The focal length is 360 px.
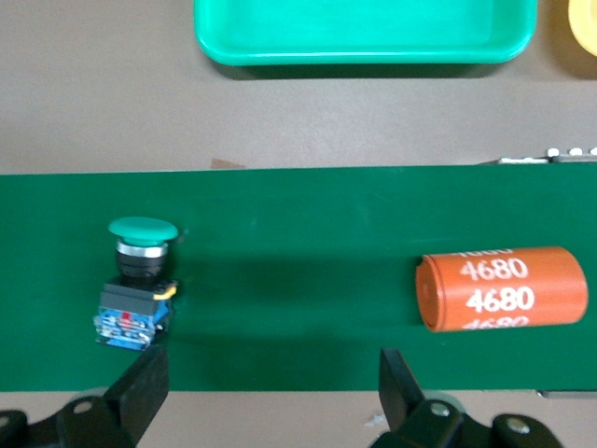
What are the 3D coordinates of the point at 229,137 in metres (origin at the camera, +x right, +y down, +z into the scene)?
(-0.059, -0.073, 0.301)

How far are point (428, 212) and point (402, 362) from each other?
0.403 ft

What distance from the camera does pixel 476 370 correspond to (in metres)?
0.24

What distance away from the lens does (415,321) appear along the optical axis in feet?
0.78

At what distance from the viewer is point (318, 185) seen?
0.23m

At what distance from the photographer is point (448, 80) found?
0.956 feet

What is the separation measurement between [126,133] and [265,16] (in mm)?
151

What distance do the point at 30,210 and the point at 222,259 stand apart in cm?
13.2

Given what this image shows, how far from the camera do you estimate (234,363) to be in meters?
0.24

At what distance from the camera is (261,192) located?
23.3 cm

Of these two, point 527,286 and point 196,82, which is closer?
point 527,286

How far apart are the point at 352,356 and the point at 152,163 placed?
222 millimetres

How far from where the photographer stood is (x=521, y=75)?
0.947 ft

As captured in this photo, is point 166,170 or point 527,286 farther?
point 166,170

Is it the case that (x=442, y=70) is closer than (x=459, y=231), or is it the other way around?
(x=459, y=231)

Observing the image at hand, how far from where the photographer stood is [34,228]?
0.24m

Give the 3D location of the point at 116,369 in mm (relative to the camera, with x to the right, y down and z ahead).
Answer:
(-126, 98, 244)

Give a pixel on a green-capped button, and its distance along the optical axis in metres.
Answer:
[140,275], 0.221 metres
